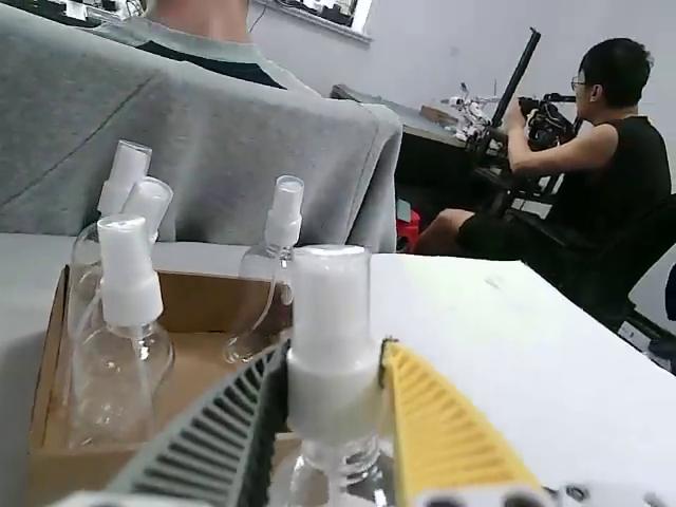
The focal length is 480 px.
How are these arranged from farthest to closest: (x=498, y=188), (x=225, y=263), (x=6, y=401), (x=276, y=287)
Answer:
(x=498, y=188) → (x=225, y=263) → (x=276, y=287) → (x=6, y=401)

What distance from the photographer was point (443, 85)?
2578 millimetres

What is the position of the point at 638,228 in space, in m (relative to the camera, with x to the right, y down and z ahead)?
(0.989, -0.086, 1.580)

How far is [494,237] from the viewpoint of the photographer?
184.2cm

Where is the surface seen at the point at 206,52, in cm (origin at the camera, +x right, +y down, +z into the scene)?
(-14.0, -21.4, 50.6)

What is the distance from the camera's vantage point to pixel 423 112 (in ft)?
8.00

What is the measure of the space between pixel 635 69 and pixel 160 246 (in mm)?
1775

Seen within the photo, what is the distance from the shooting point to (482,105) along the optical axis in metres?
2.29

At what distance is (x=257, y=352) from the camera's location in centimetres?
37.0

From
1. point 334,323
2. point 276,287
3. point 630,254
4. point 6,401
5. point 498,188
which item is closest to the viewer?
point 334,323

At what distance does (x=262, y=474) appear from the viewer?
8.7 cm

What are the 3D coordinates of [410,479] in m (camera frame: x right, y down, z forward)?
(0.012, 0.037, 0.079)

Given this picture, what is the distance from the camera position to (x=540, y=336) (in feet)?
1.81

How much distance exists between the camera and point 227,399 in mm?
98

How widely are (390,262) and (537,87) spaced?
2.62 m

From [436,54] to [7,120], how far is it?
2427mm

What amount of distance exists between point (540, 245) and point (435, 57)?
125.8 cm

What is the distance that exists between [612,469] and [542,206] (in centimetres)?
200.0

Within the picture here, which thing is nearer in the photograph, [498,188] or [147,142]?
[147,142]

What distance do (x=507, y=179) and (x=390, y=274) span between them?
5.460 feet

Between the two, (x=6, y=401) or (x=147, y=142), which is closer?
(x=6, y=401)

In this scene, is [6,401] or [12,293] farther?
[12,293]

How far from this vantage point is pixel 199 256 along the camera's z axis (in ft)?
1.59
